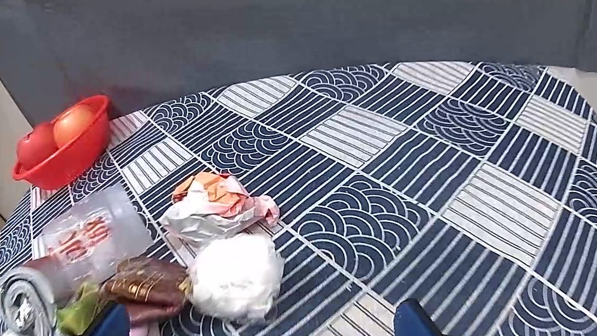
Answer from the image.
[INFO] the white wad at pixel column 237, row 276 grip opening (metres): 0.061
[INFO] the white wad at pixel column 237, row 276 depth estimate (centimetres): 19.9
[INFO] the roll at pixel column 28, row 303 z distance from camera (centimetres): 19.7
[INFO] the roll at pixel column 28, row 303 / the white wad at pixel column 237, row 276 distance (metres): 0.162
